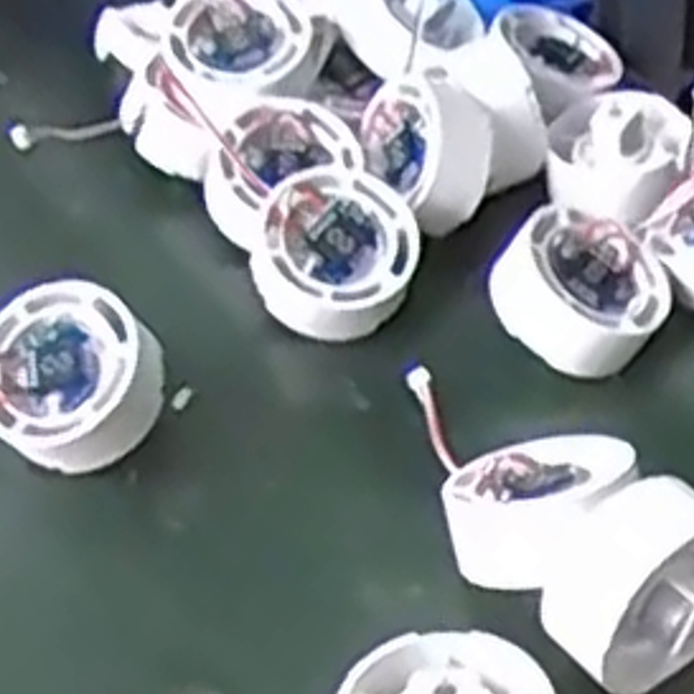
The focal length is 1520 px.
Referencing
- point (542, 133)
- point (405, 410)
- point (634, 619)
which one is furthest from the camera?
point (542, 133)

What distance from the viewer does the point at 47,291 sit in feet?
1.583

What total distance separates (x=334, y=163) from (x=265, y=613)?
17.9 centimetres

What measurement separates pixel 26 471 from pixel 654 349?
0.209m

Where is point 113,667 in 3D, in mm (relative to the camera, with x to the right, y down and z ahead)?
(-65, 89, 424)

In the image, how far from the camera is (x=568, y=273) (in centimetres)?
49.1

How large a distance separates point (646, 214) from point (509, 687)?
21.4 centimetres

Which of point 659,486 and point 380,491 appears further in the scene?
point 380,491

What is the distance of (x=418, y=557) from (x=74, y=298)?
0.449ft

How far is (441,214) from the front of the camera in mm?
539

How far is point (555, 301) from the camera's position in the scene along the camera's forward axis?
0.486 m

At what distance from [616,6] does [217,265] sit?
7.52 inches

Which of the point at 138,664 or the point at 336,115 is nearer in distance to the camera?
the point at 138,664

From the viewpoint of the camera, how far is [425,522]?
442 millimetres

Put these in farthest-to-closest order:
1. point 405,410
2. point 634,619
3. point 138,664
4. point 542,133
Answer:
point 542,133 → point 405,410 → point 138,664 → point 634,619

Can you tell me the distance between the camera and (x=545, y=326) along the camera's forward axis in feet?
1.603

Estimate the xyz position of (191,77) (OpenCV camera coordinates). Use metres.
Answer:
(-0.056, -0.097, 0.563)

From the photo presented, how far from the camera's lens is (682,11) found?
22.47 inches

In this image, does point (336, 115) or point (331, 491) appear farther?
point (336, 115)

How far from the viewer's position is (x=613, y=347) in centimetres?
48.9

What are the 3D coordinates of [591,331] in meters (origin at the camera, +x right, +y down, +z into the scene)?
(0.078, -0.005, 0.482)

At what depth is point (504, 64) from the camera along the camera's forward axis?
565 millimetres

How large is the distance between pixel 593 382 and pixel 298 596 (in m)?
0.133
